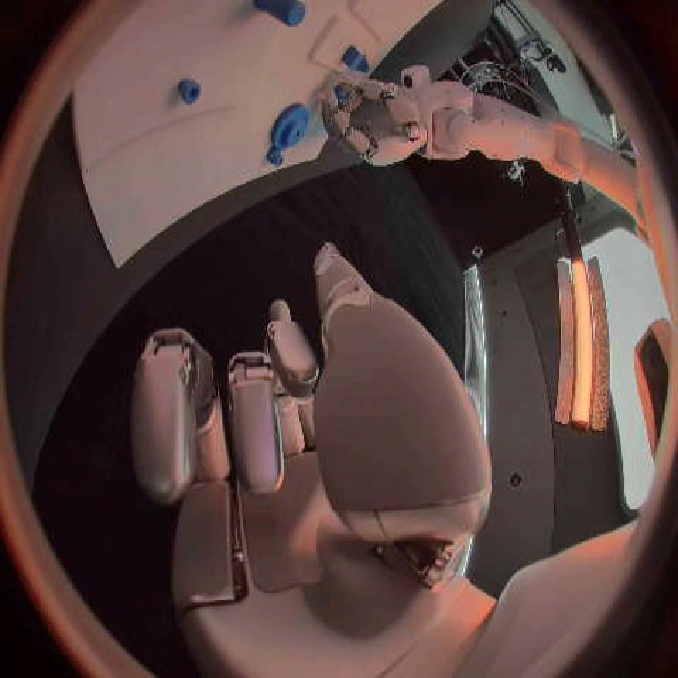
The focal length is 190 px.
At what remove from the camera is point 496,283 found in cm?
202.9

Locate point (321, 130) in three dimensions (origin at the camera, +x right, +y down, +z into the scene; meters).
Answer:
(-0.025, -0.299, 0.267)

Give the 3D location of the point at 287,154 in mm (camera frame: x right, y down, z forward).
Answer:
(-80, -248, 261)

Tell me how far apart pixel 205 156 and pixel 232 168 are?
2.21 inches

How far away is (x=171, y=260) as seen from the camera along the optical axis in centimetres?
21.2

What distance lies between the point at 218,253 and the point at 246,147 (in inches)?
5.94

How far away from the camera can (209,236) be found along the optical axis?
258 mm

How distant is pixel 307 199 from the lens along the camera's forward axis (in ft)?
1.442

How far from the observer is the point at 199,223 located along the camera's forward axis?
23.6 cm

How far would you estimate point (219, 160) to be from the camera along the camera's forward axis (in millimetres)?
158

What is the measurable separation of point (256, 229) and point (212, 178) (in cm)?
16.2

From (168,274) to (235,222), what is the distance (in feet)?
0.456

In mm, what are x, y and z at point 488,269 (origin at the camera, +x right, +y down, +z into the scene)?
(2309, -832, 2272)

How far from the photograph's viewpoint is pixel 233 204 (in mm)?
281

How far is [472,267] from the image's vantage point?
8.456ft

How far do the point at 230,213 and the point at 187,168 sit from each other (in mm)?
161

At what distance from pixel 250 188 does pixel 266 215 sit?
5.6 centimetres

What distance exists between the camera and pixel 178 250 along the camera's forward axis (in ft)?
0.722
